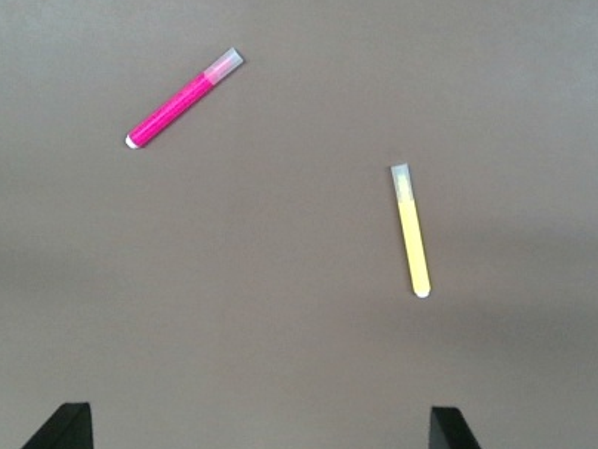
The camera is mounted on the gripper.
the spot at pixel (395, 165) z distance from camera (metres): 0.54
the spot at pixel (333, 245) observed depth (metres): 0.56
the spot at pixel (246, 263) camera range (metres): 0.57
direct distance the spot at pixel (395, 165)–the spot at pixel (597, 214) (metres): 0.20
the spot at pixel (597, 214) depth (metres): 0.55
the spot at pixel (123, 101) observed depth (metres): 0.54
true distance the spot at pixel (367, 252) to the spot at pixel (123, 101) (metres): 0.27
the spot at pixel (213, 371) depth (from camera) (metres): 0.60
